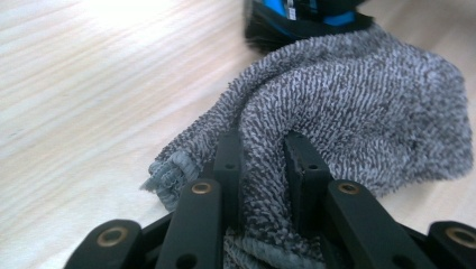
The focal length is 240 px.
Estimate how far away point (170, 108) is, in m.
0.134
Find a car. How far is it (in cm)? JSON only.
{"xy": [303, 14], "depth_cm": 13.2}
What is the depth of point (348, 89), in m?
0.102
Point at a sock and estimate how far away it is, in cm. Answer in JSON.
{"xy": [359, 105], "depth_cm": 10.1}
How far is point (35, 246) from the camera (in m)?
0.103
